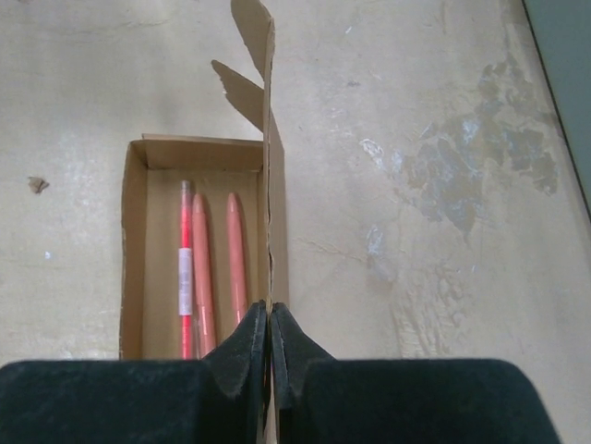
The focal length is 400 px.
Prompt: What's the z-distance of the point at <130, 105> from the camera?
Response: Somewhere near 33.4 centimetres.

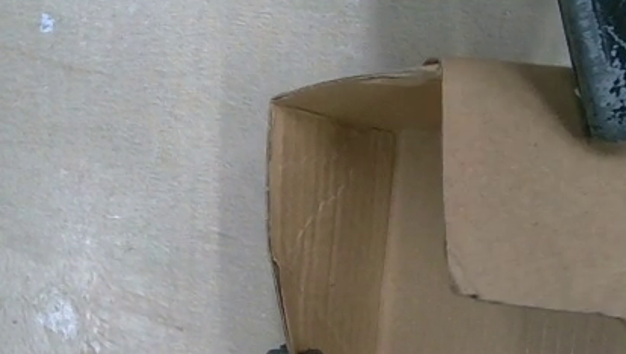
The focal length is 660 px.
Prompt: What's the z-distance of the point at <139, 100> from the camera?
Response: Somewhere near 18.1 centimetres.

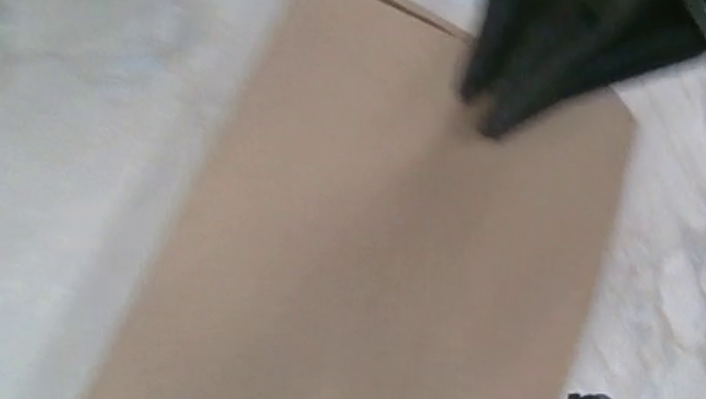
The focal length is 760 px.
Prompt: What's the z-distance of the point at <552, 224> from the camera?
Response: Somewhere near 26.5 centimetres.

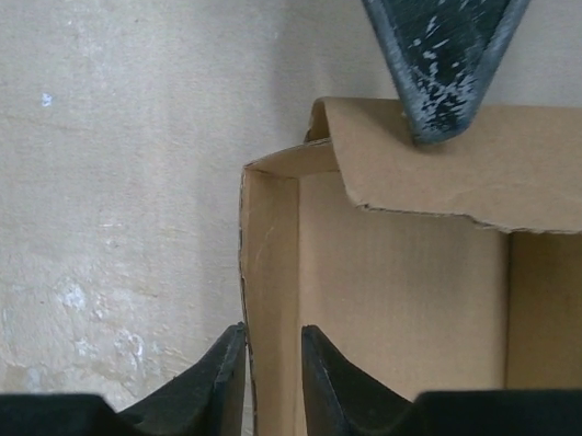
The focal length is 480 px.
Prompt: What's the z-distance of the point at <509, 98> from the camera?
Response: Somewhere near 19.9 centimetres.

